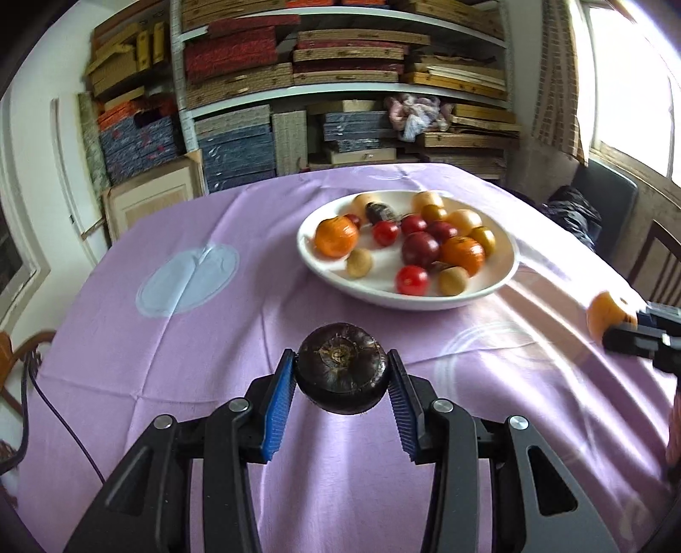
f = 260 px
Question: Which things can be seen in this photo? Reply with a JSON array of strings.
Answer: ["robot gripper", "dark round fruit", "white dish", "assorted fruit", "purple tablecloth", "table", "shelves", "stacked boxes", "chairs", "window", "curtain", "cable"]

Question: What's the camera depth reading for the white bowl located at (324, 272) (cm)?
Answer: Around 23.0 cm.

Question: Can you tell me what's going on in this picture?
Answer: A black gripper with blue pads holds a dark, round fruit over a table with a purple cloth, where a white dish of colourful fruit sits in front of shelves stacked with boxes.

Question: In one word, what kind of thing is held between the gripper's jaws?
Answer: Fruit

Question: how far away is the lilac-clothed desk located at (179, 362) from the camera in this shot
Report lengths in cm.
Answer: Around 20.1 cm.

Question: The surface at (178, 308) — depth (cm)?
Answer: Around 25.7 cm.

Question: the surface at (432, 356) vs the dark purple fruit located at (341, 368), which is further away
Answer: The surface at (432, 356).

